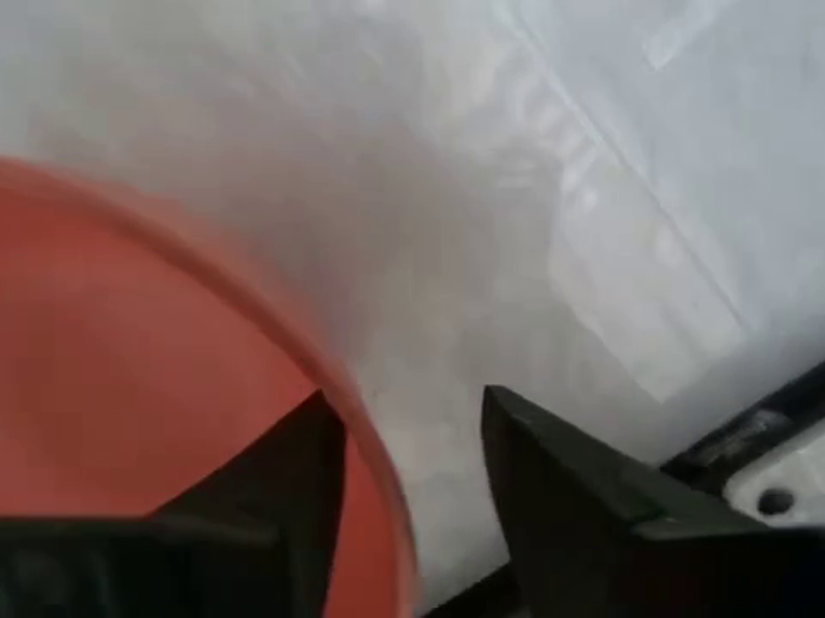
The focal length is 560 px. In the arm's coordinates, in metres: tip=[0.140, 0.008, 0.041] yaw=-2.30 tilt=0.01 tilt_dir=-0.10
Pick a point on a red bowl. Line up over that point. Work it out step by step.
Red bowl: at (16, 344)
Spot straight below the gripper: (403, 312)
Gap right in the image ≈ -0.093 m
Gap up in the image ≈ 0.002 m
Image right, in the arm's axes = (cos(yaw), sin(yaw)) = (cos(-2.30), sin(-2.30)) = (-0.666, -0.746)
Image up, in the arm's axes = (-sin(yaw), cos(yaw)) = (0.746, -0.666)
Move = gap right × image right + gap up × image up = -0.093 × (-0.666, -0.746) + 0.002 × (0.746, -0.666) = (0.063, 0.068) m
Goal = tip + move = (0.140, 0.008) + (0.063, 0.068) = (0.203, 0.076) m
Distance to move = √(0.063² + 0.068²) = 0.093 m
Lined up already (within 0.02 m)? 0.093 ≥ 0.02, so no
